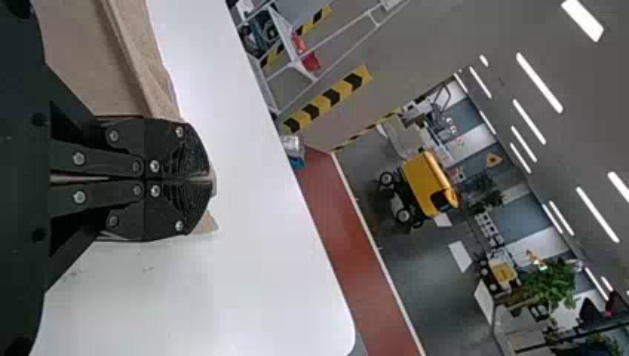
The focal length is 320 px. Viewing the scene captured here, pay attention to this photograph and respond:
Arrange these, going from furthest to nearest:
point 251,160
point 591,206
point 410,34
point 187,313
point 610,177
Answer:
point 591,206 → point 610,177 → point 410,34 → point 251,160 → point 187,313

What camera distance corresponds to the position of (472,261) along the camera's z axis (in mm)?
7507

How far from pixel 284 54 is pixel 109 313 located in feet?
8.46

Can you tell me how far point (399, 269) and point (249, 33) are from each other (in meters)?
2.66

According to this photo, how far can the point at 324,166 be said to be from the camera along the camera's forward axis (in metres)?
2.96

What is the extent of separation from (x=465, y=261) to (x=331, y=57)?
19.300 ft

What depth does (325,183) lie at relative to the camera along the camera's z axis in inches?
109.84

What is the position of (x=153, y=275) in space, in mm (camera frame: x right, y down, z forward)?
(-126, 75, 243)

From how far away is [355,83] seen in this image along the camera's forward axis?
2234 millimetres

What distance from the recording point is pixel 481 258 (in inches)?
349.57

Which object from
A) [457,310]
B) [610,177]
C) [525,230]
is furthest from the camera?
[525,230]

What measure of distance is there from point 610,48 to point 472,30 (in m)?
2.10

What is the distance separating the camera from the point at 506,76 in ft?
23.62

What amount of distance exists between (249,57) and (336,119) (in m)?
0.84

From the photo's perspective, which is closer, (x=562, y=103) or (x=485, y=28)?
(x=485, y=28)

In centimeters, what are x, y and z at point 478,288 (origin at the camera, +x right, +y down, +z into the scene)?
(315.2, 221.9, 634.1)

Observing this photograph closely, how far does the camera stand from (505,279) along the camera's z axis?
23.987 ft

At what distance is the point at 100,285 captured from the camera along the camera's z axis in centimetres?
20.9

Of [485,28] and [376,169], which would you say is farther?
[376,169]

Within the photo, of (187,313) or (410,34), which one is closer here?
(187,313)

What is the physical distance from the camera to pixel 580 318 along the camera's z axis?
199.04 inches

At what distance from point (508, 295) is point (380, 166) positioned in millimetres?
4924

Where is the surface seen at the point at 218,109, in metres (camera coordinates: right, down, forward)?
(-0.136, -0.092, 0.436)
